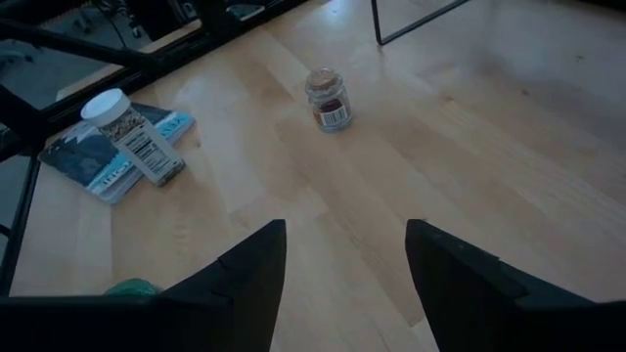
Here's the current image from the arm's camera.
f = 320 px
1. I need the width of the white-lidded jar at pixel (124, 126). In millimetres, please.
40 millimetres.
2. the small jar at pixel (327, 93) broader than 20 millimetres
Yes.
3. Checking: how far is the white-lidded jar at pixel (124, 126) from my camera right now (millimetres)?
319 millimetres.
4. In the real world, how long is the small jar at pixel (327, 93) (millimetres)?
68 millimetres.
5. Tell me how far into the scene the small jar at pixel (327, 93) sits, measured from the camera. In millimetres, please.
317 millimetres.
